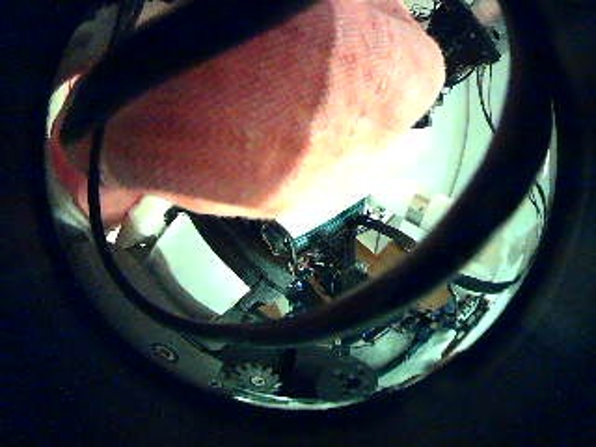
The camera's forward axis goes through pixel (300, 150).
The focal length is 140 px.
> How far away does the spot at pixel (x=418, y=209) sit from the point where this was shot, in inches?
Approx. 9.8 in.
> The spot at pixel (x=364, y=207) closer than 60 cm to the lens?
Yep.
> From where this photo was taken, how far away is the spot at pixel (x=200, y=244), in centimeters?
Approx. 14.5 cm.
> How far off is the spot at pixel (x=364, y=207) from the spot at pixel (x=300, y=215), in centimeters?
Approx. 25.8 cm.
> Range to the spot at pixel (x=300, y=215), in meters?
Approx. 0.211 m.
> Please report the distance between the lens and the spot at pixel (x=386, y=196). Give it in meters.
Approx. 0.325 m.
